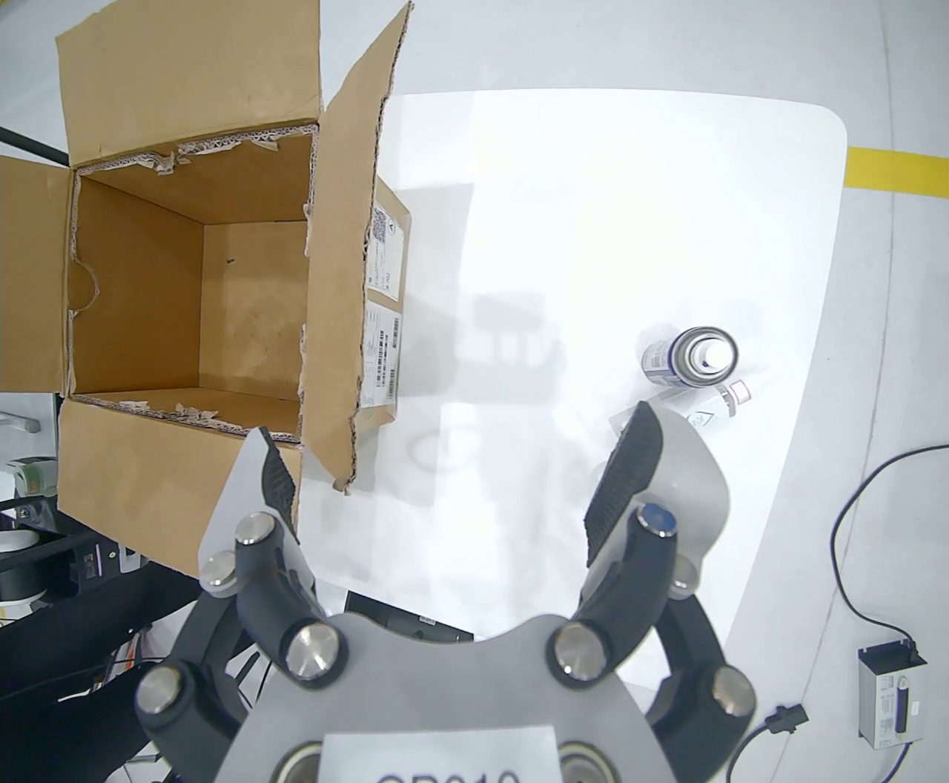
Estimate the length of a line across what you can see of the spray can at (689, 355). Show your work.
Actual span ≈ 4.3 cm
Opposite edges: (689, 328), (689, 388)
Apparent span = 388 − 328 = 60 px
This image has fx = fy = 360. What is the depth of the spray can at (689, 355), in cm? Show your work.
Depth = focal length × actual span / apparent span = 360 × 4.3 / 60 = 25.8 cm
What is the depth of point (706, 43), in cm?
79.9
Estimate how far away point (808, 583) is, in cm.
76.2
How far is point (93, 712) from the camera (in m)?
0.581
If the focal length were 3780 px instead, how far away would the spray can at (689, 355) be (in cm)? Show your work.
Depth = focal length × actual span / apparent span = 3780 × 4.3 / 60 = 270.9 cm
